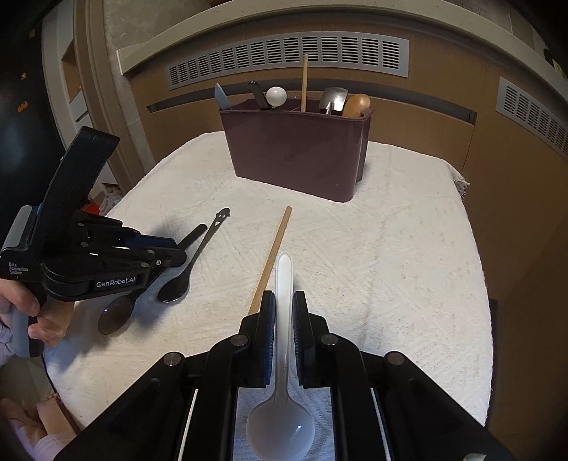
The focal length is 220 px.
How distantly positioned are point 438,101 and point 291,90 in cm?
30.2

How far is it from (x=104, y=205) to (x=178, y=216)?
1.558 m

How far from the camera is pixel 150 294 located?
0.184 m

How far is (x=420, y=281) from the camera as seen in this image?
16.8 centimetres

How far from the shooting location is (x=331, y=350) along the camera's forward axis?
69 millimetres

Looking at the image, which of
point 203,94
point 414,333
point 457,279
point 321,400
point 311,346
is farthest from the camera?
point 203,94

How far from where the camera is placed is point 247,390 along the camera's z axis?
0.407 ft

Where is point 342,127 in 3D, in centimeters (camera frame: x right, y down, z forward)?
(5.7, -10.9, 18.4)

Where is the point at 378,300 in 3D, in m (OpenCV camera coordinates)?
(0.079, 0.049, 0.162)

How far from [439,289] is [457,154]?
0.340 meters

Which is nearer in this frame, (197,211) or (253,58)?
(197,211)

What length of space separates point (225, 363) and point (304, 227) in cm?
18.1

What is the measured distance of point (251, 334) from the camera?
0.268 ft

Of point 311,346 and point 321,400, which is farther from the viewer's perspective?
point 321,400

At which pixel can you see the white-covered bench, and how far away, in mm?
(391,266), 184 mm

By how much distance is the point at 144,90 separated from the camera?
46.8 centimetres

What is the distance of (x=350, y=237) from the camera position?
213 millimetres

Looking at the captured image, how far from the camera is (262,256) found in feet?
0.676

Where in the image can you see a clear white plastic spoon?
(284, 319)

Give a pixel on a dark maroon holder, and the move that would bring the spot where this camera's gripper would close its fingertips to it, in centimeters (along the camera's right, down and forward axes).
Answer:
(295,153), offset (1.3, -13.6, 10.4)
